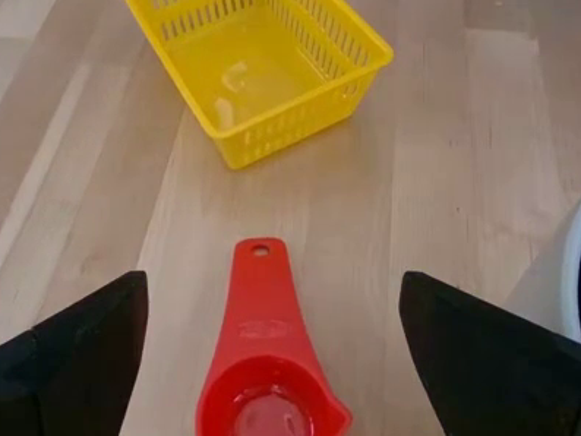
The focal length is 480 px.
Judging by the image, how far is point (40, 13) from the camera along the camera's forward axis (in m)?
0.37

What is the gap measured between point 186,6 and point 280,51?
2.95 inches

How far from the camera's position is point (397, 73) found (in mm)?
338

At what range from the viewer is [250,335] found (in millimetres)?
223

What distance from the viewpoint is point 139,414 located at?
0.752 ft

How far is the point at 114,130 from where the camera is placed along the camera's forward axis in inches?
12.27

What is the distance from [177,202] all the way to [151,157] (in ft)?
0.13

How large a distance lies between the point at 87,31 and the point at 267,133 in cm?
20.4

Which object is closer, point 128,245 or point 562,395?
point 562,395

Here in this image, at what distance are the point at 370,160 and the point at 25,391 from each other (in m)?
0.27

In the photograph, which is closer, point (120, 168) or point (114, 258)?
point (114, 258)

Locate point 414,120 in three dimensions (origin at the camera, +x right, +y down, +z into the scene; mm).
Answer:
(79, -63, 319)

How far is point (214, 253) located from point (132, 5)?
0.17 m

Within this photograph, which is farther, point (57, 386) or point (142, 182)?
point (142, 182)

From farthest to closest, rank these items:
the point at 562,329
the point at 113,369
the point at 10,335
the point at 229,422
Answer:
the point at 10,335 → the point at 229,422 → the point at 562,329 → the point at 113,369

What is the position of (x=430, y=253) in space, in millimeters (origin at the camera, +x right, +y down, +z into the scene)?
(76, 20, 275)

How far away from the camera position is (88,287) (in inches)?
10.18

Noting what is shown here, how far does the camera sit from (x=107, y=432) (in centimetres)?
8.0

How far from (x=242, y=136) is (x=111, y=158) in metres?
0.10

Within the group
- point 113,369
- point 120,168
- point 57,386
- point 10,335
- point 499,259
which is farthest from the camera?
point 120,168

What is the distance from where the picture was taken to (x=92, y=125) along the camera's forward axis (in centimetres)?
31.4

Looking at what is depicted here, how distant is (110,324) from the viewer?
0.08 meters

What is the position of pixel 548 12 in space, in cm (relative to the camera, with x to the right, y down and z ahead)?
(18.6, -15.0, 36.6)
